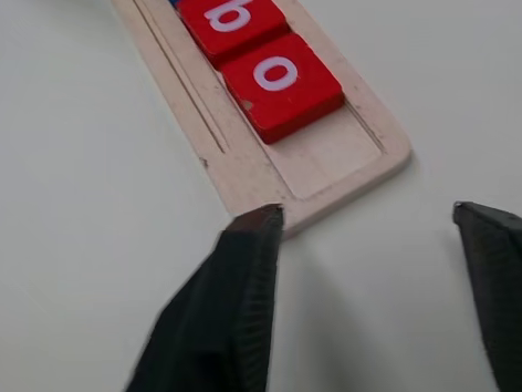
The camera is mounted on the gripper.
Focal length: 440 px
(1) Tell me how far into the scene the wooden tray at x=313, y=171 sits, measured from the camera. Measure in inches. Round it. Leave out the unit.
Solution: 5
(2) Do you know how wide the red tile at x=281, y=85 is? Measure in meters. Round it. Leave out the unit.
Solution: 0.03
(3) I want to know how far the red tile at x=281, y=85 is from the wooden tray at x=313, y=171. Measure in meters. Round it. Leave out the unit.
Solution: 0.03
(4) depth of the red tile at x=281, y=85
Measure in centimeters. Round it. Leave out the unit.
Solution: 14
